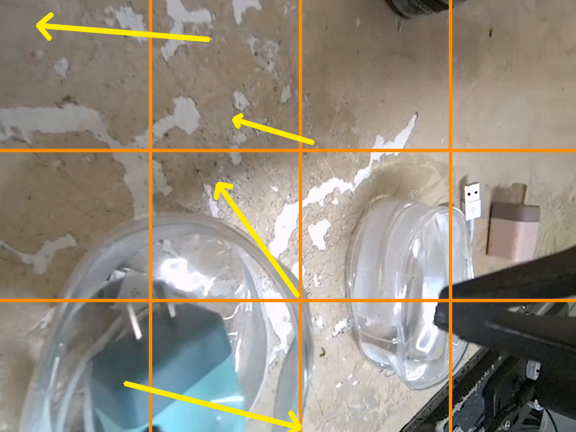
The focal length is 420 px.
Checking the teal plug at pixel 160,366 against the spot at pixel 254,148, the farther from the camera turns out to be the spot at pixel 254,148.
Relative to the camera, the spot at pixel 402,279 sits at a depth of 8.6 inches.
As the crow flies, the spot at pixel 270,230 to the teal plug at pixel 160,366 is 3.5 inches.
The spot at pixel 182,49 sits 6.4 inches from the camera.
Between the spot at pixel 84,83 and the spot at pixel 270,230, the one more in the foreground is the spot at pixel 84,83.
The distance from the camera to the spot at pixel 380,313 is 8.8 inches.
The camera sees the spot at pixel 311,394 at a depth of 9.0 inches.
